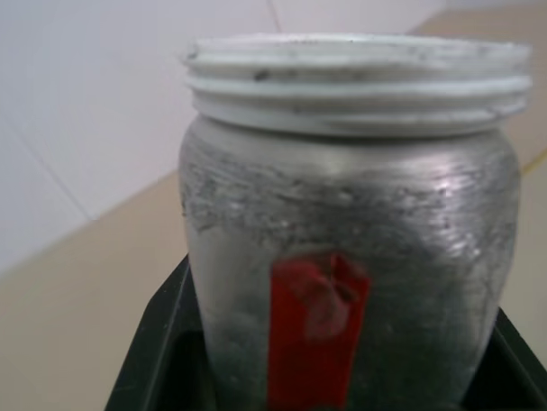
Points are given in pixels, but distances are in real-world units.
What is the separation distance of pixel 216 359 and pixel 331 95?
48 millimetres

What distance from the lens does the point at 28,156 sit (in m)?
0.486

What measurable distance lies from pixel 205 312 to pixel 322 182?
0.098ft

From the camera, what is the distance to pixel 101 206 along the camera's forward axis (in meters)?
0.554

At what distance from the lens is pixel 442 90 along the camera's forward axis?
54mm

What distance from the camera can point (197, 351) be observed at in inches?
2.42

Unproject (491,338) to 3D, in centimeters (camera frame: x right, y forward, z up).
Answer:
(4.0, 6.4, -2.5)

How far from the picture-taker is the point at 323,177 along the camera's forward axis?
0.057 meters

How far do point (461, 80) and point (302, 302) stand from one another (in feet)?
0.151

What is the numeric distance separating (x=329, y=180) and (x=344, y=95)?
14 mm

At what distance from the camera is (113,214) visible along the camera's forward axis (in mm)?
522

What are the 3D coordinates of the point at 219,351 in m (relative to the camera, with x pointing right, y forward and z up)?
(-0.009, 0.059, -0.025)

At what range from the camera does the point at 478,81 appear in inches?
2.42

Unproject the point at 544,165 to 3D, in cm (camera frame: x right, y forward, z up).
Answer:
(22.2, 28.4, 3.3)

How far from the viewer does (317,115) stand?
59mm

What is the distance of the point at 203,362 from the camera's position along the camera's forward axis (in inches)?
2.42
